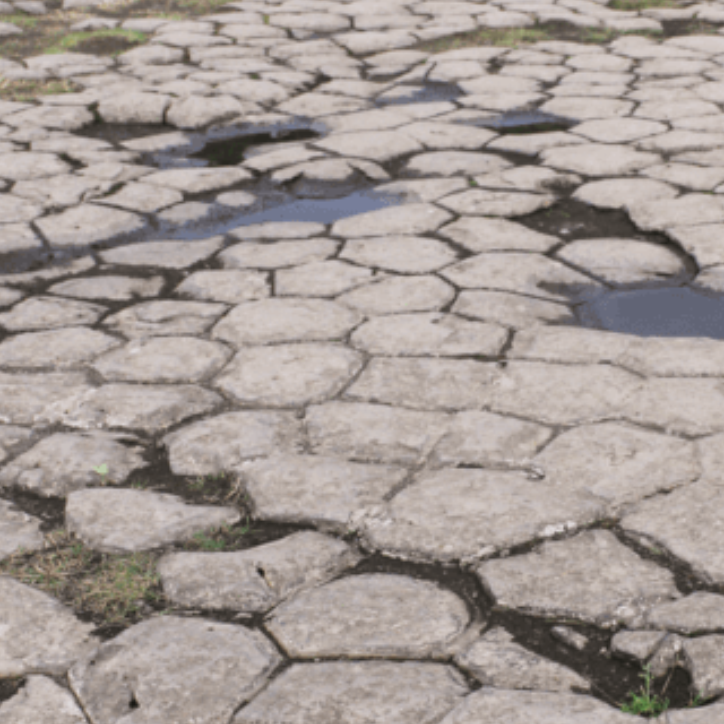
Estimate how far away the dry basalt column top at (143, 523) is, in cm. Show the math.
Endpoints: (65, 519), (240, 519)
Physical size ≈ 30.6 cm
Size in pixels = 240 − 65 = 175 px
Focal length ≈ 1420 px
Depth = focal length × physical size ÷ size in pixels = 1420 × 30.6 ÷ 175 = 248.3 cm
